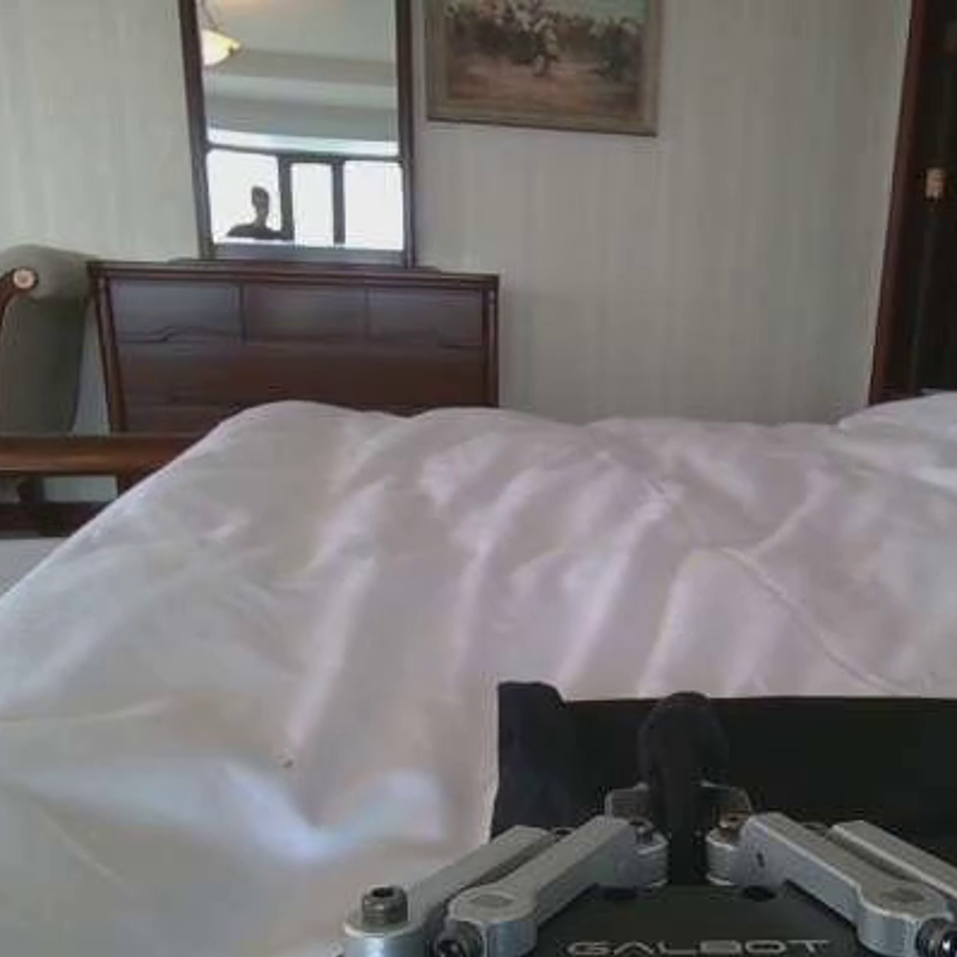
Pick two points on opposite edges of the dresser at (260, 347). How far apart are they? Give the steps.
Real span ≈ 114.0 cm
Endpoints: (101, 347), (495, 347)
Span in pixels = 495 - 101 = 394 px
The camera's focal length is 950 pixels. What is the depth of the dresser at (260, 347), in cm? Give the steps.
Distance = focal length * real span / span in pixels = 950 * 114.0 / 394 = 274.9 cm
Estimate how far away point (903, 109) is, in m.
3.512
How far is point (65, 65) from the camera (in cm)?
290.8
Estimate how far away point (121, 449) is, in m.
1.472
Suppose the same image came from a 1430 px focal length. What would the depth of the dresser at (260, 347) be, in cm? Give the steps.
Distance = focal length * real span / span in pixels = 1430 * 114.0 / 394 = 413.8 cm
